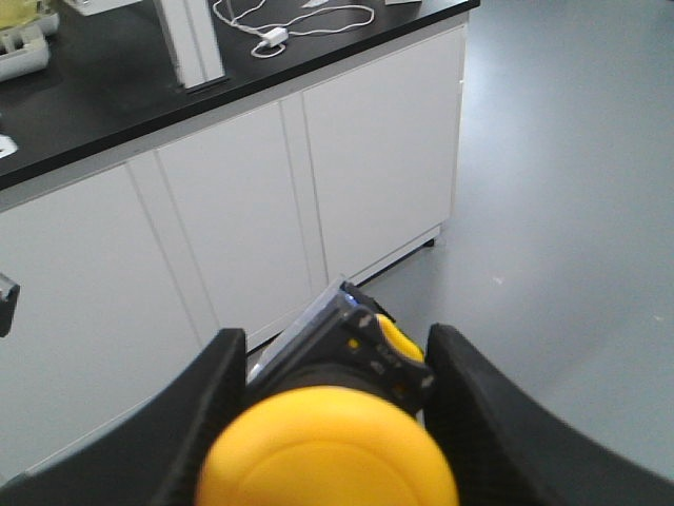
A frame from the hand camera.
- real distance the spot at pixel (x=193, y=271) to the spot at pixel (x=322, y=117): 0.45 m
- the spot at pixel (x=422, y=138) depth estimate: 1.42 m
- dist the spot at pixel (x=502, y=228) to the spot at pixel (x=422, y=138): 0.56 m
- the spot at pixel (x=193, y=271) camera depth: 1.17 m
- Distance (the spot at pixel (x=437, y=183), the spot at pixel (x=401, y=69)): 0.44 m
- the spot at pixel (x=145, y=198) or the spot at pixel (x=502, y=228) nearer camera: The spot at pixel (x=145, y=198)
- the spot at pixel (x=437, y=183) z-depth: 1.58 m
